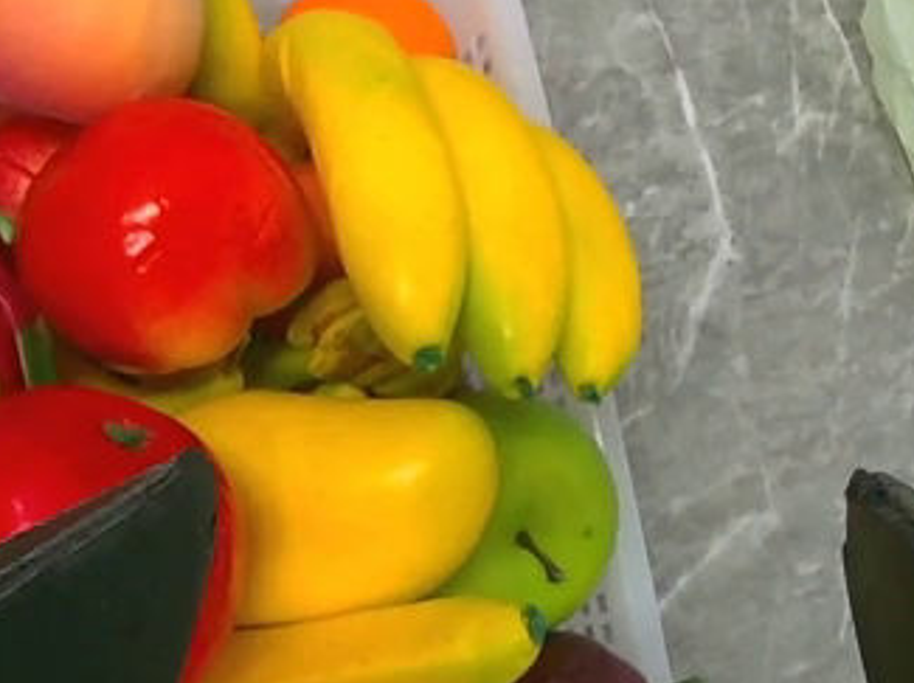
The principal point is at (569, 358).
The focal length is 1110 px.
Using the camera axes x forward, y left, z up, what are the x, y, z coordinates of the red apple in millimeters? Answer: (279, 104, 32)
